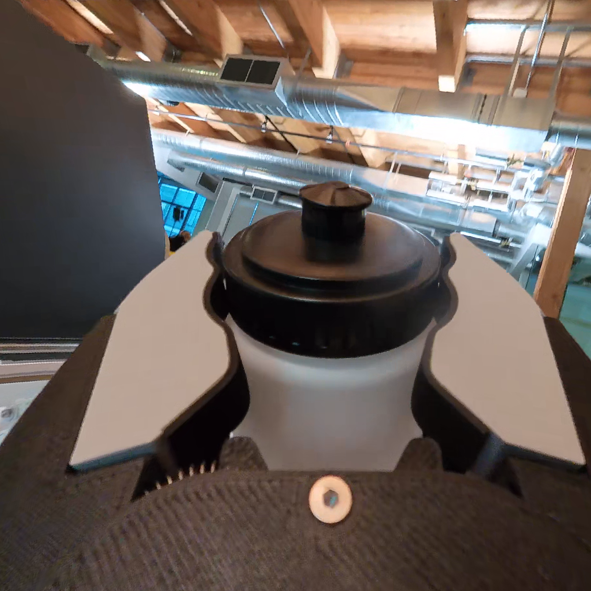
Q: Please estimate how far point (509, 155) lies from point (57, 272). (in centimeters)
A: Roughly 331.8 centimeters.
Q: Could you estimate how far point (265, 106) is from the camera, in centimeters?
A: Roughly 336.2 centimeters.
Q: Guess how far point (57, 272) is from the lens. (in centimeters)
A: Roughly 43.0 centimeters.
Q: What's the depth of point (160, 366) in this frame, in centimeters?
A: Roughly 8.0 centimeters.
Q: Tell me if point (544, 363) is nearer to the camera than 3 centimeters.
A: No.
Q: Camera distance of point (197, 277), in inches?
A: Roughly 4.1 inches.
